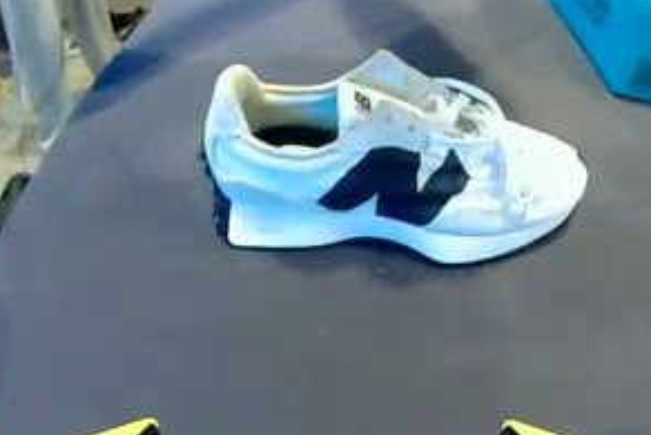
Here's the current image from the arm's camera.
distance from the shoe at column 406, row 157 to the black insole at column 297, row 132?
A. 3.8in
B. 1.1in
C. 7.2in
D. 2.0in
A
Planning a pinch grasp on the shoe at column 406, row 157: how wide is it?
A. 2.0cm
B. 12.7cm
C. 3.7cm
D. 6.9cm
B
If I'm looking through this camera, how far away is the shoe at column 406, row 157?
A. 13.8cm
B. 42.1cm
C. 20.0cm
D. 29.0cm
D
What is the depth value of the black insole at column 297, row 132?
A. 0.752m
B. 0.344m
B
